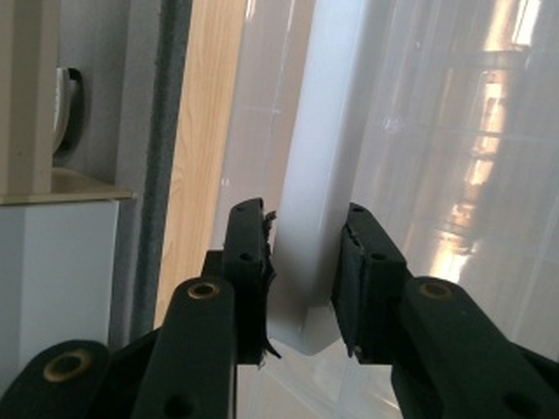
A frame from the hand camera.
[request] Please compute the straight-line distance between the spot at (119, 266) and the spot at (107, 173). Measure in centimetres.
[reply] 41.0 centimetres
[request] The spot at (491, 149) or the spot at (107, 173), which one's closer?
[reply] the spot at (491, 149)
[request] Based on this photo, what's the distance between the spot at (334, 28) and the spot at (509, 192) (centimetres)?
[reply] 24.2 centimetres
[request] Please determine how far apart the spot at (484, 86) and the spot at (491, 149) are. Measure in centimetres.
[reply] 4.5 centimetres
